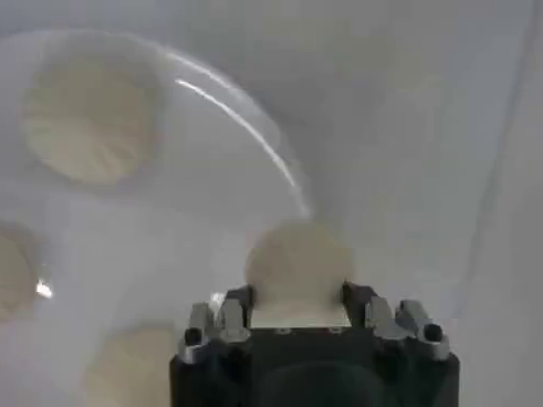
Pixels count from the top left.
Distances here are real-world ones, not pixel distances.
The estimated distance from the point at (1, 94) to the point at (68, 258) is 12 centimetres.
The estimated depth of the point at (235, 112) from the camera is 28 centimetres.
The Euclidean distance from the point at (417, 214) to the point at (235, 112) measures 21 centimetres.
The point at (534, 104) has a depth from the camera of 39 centimetres.
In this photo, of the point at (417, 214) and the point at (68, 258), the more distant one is the point at (417, 214).
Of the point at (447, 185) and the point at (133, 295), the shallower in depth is the point at (133, 295).
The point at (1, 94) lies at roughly 24 centimetres from the camera.
